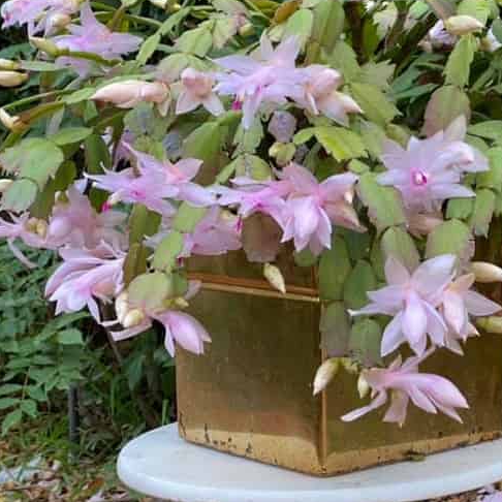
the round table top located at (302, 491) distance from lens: 129.3cm
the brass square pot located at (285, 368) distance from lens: 134.5cm
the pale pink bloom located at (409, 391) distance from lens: 121.1cm
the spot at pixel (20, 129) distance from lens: 132.8cm
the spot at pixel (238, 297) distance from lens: 138.3cm
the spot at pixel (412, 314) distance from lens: 114.7cm
